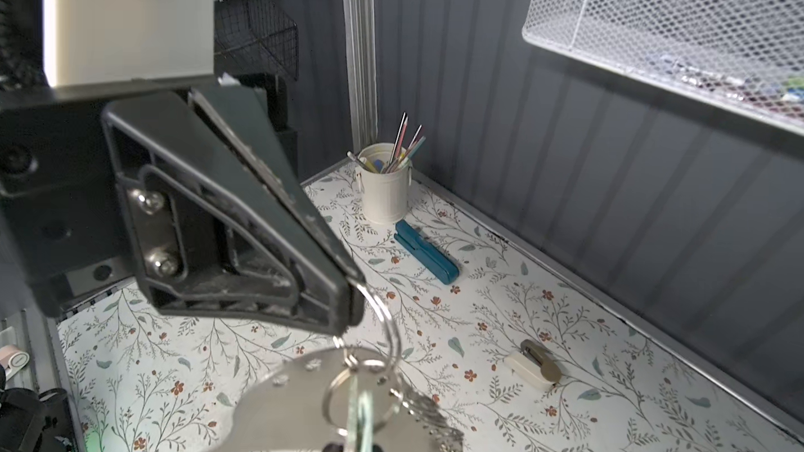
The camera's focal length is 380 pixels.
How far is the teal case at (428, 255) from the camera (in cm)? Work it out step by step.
Real size ~ 14.4 cm
Edge pixels: (395, 224), (455, 279)
Apparent size = sqrt((455 - 395)**2 + (279 - 224)**2) = 81 px
Depth = focal length * real size / apparent size = 380 * 14.4 / 81 = 67.6 cm
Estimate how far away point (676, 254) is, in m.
0.517
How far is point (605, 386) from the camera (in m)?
0.517
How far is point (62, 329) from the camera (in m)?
0.643
